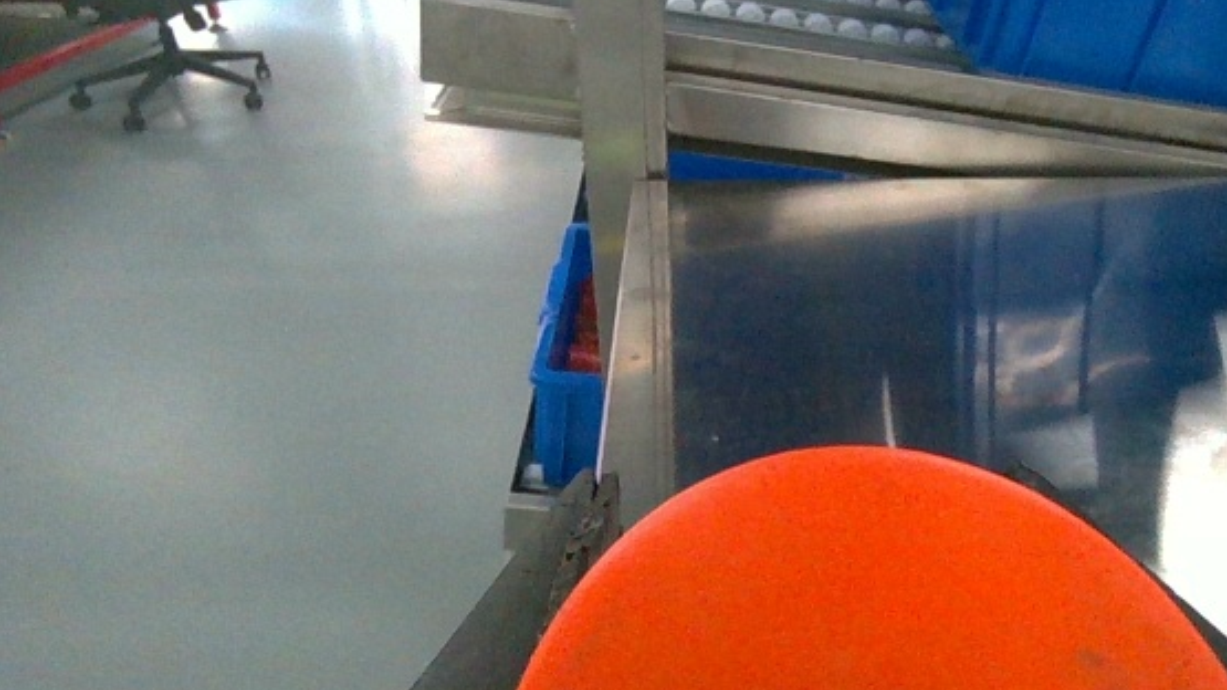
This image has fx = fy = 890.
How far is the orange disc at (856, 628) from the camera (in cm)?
7.0
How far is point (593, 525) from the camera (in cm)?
9.3
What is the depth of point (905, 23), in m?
1.024
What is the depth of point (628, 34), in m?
0.656
